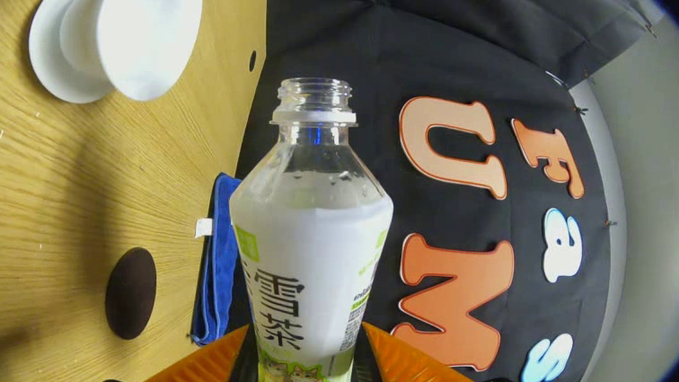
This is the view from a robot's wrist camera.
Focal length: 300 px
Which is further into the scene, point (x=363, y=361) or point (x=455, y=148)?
point (x=455, y=148)
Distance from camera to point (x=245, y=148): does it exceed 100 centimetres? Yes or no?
no
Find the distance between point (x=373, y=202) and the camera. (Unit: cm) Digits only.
8.5
